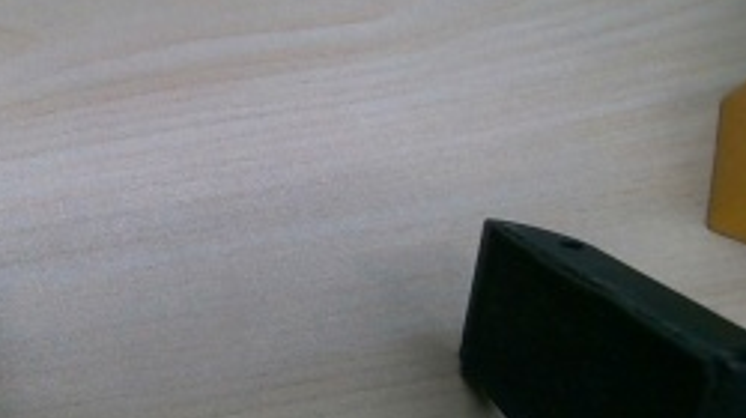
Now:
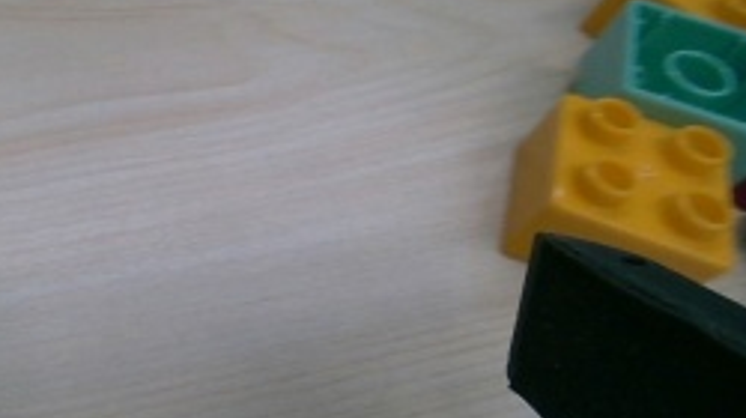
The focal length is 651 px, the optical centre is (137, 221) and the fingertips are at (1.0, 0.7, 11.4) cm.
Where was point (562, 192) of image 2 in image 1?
out of view
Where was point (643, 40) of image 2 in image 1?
out of view
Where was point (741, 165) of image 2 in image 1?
out of view
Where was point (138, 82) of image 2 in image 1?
[252, 17]
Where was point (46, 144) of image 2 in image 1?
[147, 89]
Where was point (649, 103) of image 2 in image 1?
out of view
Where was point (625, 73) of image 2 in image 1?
out of view
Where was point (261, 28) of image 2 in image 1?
out of view
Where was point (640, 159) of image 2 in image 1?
out of view
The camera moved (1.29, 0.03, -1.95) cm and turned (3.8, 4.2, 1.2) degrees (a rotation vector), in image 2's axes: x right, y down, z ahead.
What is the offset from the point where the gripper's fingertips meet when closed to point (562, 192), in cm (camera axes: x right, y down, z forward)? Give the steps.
In image 1: out of view, so can't triangulate
Estimated depth ≈ 12.1 cm
Right of the camera = (x - centre x) · depth / focal length = (562 - 137) · 12.1 / 651 = 7.9 cm
Down from the camera = (y - centre y) · depth / focal length = (192 - 221) · 12.1 / 651 = -0.5 cm
From the fingertips = (right, down, depth) - fingertips = (7.9, -0.5, 12.1) - (1.0, 0.7, 11.4) = (6.9, -1.2, 0.7) cm
Between the fingers? no
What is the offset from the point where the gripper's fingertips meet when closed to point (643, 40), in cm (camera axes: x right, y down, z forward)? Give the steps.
In image 1: out of view, so can't triangulate
Estimated depth ≈ 14.7 cm
Right of the camera ≈ 11.6 cm
Down from the camera ≈ -4.1 cm
From the fingertips = (right, down, depth) - fingertips = (11.6, -4.1, 14.7) - (1.0, 0.7, 11.4) = (10.6, -4.8, 3.3) cm
Between the fingers? no
